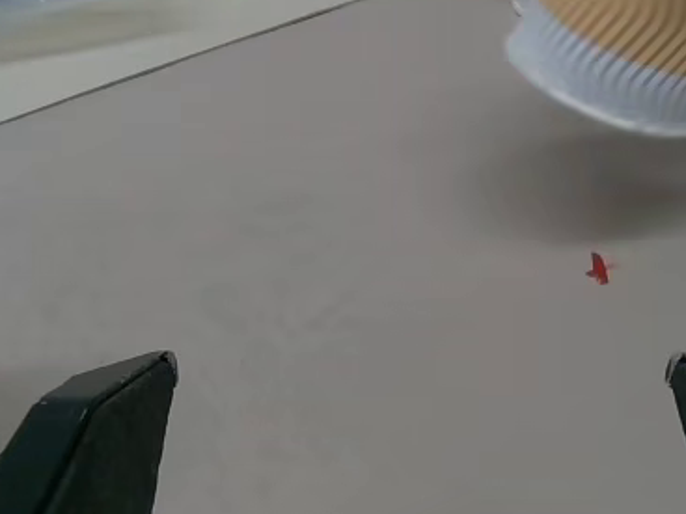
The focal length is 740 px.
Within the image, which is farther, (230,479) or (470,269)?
(470,269)

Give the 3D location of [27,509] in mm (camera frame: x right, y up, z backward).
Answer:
(-27, -22, -62)

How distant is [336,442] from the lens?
7.92 inches

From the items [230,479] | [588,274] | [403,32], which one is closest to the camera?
[230,479]

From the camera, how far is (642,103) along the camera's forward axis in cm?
22.0

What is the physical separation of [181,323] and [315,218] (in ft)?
0.22

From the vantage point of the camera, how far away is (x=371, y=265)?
0.26 metres

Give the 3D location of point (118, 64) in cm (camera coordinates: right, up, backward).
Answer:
(-10.4, 8.9, -35.6)

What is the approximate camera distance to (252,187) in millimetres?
286

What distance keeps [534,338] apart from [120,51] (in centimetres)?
24.7

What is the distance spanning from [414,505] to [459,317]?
7.1 centimetres

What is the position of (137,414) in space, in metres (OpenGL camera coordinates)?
(-0.024, -0.018, -0.086)

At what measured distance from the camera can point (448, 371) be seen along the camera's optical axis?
220 millimetres

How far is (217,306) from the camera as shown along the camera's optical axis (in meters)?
0.24

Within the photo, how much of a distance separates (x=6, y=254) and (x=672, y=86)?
0.22m

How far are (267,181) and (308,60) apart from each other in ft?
0.34

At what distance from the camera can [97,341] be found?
0.23 m

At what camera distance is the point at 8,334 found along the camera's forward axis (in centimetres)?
22.7

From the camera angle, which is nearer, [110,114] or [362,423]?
[362,423]

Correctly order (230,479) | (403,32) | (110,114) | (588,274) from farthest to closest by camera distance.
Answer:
(403,32) → (110,114) → (588,274) → (230,479)

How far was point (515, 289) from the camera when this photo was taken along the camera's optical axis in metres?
0.25

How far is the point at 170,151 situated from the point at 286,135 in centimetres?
4.8

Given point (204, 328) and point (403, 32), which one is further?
point (403, 32)
